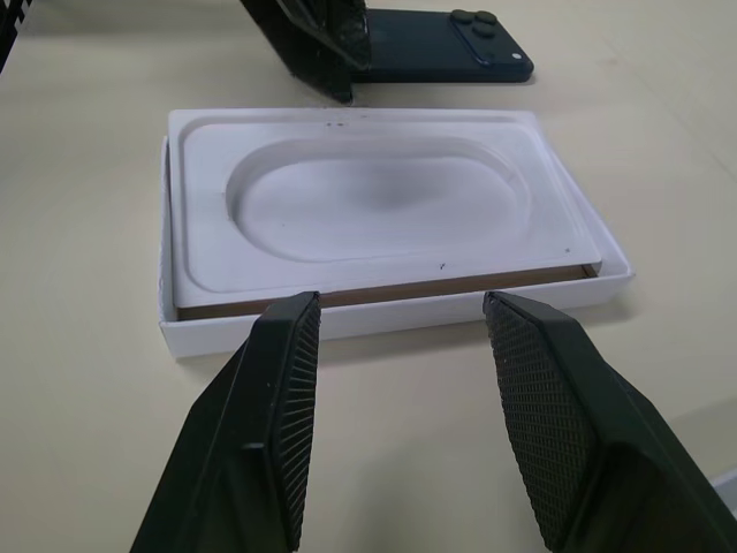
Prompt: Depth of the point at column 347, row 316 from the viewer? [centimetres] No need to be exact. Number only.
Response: 15

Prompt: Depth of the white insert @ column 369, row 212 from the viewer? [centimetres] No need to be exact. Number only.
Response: 19

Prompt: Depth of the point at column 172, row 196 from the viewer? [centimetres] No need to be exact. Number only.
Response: 17

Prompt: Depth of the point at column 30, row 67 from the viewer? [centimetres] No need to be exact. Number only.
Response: 24

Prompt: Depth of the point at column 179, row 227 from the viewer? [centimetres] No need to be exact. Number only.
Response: 16

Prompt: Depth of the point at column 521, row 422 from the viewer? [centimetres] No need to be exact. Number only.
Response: 8

